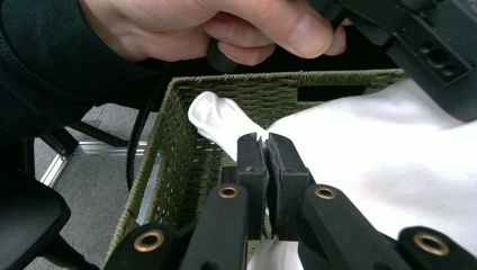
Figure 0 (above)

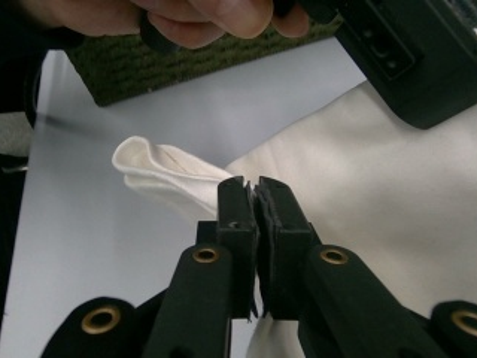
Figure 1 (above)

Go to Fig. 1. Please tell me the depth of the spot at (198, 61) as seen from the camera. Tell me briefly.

0.324 meters or so.

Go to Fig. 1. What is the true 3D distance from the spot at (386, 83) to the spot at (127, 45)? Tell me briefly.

Estimated: 0.273 meters.

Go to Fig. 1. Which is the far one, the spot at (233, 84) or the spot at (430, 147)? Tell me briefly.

The spot at (233, 84), by depth.

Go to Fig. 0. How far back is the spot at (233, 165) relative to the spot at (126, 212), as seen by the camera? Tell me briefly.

The spot at (233, 165) sits 0.148 meters further back.

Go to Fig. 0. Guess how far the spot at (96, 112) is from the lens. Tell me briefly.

Around 1.441 meters.

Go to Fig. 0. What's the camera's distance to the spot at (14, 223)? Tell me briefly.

About 0.260 meters from the camera.

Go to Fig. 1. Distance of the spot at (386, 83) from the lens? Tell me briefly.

Roughly 0.079 meters.

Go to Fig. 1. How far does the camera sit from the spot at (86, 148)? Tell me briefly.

Maybe 0.298 meters.

